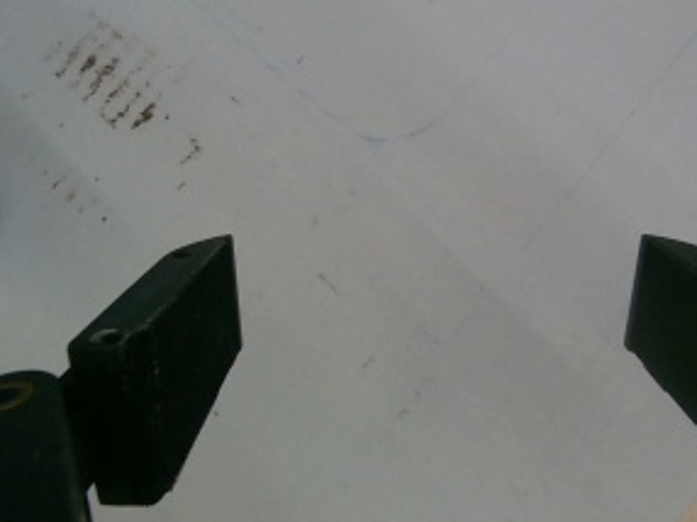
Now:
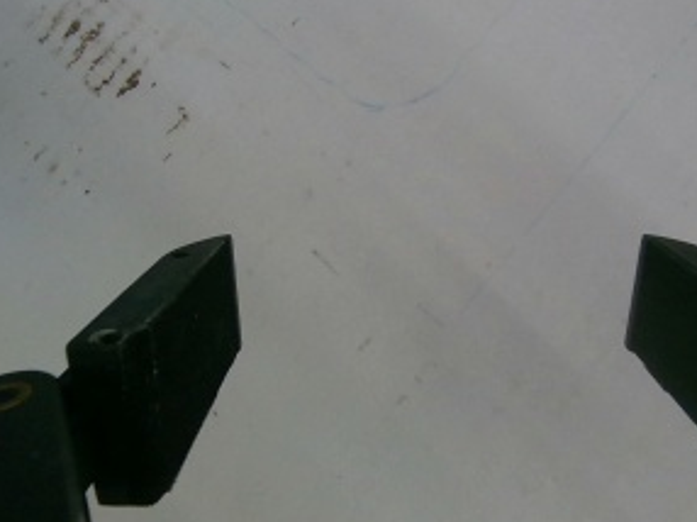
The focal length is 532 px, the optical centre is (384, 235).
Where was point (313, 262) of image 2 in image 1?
[319, 285]
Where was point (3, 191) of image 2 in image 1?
[23, 218]
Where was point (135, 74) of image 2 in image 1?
[149, 107]
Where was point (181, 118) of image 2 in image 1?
[193, 149]
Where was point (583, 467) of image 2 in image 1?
[571, 473]
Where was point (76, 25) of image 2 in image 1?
[92, 60]
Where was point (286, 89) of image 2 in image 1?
[293, 122]
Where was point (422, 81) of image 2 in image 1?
[420, 116]
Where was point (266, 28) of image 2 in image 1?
[274, 64]
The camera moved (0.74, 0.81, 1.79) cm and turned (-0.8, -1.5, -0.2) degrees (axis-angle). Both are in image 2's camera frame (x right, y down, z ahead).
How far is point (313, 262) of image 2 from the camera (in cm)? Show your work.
Match in image 1: (319, 285)
Lens distortion: small
Without the rotation = (319, 285) rotated by (0.8, 1.5, 0.2) degrees = (333, 277)
Shift in x = 333 - 313 = 20 px
Pixels from centre = 333 - 384 = -51 px
Depth = (focal length * move right - pixels from centre * move ahead) / shift = (532 * 0.74 - (-51) * 1.79) / 20 = (393.68 - (-91.29)) / 20 = 484.97 / 20 = 24.2 cm
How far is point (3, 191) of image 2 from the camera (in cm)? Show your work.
Match in image 1: (23, 218)
Lens distortion: small
Without the rotation = (23, 218) rotated by (0.8, 1.5, 0.2) degrees = (43, 210)
Shift in x = 43 - 3 = 40 px
Pixels from centre = 43 - 384 = -341 px
Depth = (focal length * move right - pixels from centre * move ahead) / shift = (532 * 0.74 - (-341) * 1.79) / 40 = (393.68 - (-610.39)) / 40 = 1004.07 / 40 = 25.1 cm
